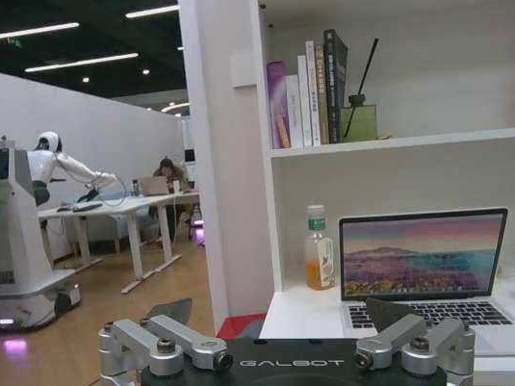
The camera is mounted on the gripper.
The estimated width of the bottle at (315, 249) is 67 mm.
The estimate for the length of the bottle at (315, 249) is 206 mm.
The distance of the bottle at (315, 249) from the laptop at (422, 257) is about 248 mm.
